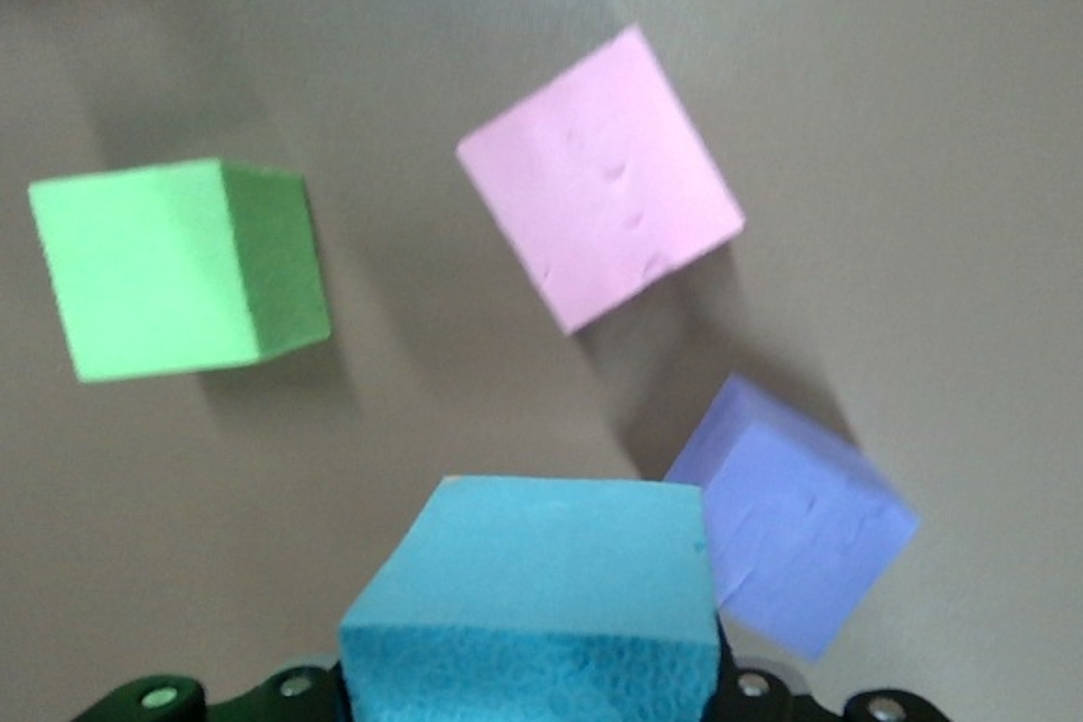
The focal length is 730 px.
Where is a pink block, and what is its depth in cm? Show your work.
Position in the image: (599, 181)
Edge pixels: (544, 86), (659, 278)
Size in the image = √((659 − 544)² + (278 − 86)²) = 224 px
Physical size ≈ 6.2 cm
Distance = focal length × physical size ÷ size in the image = 730 × 6.2 ÷ 224 = 20.2 cm
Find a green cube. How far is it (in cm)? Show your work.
Position in the image: (183, 265)
Edge pixels: (167, 166), (194, 369)
Size in the image = √((194 − 167)² + (369 − 166)²) = 205 px
Physical size ≈ 6.0 cm
Distance = focal length × physical size ÷ size in the image = 730 × 6.0 ÷ 205 = 21.4 cm
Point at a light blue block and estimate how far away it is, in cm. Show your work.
Position in the image: (528, 648)
Edge pixels: (342, 642), (716, 642)
Size in the image = 716 − 342 = 374 px
Physical size ≈ 5.7 cm
Distance = focal length × physical size ÷ size in the image = 730 × 5.7 ÷ 374 = 11.1 cm
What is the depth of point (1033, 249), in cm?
25.6
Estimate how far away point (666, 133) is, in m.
0.198
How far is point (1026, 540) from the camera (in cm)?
28.1
